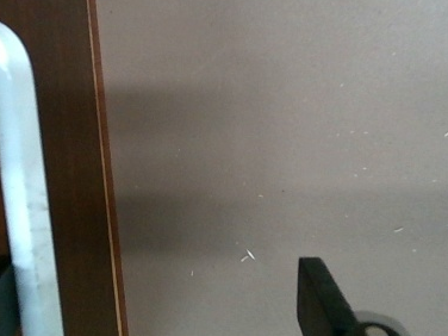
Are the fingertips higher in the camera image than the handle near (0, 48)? No.
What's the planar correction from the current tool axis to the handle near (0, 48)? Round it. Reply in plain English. 4 cm left and 8 cm up to line up with the handle near (0, 48).
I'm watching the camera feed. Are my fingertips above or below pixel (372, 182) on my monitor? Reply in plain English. In the photo, the fingertips are below pixel (372, 182).
